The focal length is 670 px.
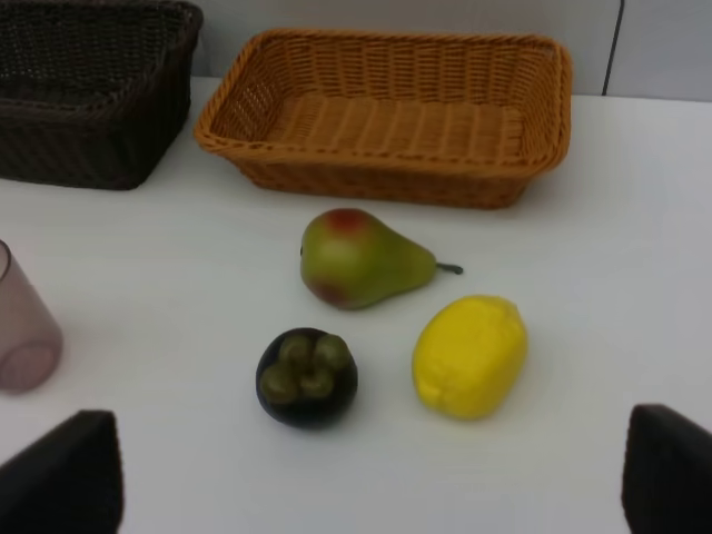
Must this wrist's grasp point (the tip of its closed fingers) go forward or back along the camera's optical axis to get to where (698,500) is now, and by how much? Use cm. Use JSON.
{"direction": "back", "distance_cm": 2.1}

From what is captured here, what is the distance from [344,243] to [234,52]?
1.141 ft

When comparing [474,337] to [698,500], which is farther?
[474,337]

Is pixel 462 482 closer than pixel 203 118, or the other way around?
pixel 462 482

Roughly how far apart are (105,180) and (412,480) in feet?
1.26

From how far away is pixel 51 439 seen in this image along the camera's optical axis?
10.1 centimetres

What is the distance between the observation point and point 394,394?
43.2 cm

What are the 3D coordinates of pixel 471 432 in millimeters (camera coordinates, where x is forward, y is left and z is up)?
(408, -71, -97)

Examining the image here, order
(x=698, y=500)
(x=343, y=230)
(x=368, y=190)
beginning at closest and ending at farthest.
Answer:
(x=698, y=500), (x=343, y=230), (x=368, y=190)

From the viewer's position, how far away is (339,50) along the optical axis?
639 mm

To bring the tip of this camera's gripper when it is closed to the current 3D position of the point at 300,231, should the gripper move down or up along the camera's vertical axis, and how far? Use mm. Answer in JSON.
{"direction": "up", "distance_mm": 64}

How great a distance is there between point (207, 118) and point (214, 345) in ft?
0.65

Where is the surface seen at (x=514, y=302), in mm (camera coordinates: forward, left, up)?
(478, -114, -21)

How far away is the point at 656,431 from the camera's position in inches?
4.31

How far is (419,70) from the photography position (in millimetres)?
633

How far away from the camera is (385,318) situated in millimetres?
478

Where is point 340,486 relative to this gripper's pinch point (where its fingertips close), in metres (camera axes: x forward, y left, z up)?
(0.273, 0.013, -0.094)

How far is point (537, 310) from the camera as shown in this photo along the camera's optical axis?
470 millimetres

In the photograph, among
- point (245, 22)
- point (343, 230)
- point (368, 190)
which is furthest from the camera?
point (245, 22)

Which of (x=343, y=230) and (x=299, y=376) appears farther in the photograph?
(x=343, y=230)

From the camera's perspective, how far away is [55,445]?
0.10m

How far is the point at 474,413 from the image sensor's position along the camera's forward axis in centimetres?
40.1

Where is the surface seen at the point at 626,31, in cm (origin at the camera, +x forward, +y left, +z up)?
(59.9, -24.1, 21.3)

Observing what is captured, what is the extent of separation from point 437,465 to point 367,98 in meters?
0.39

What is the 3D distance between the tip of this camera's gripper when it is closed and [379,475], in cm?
28.9

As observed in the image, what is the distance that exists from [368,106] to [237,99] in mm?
131

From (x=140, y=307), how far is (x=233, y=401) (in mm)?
121
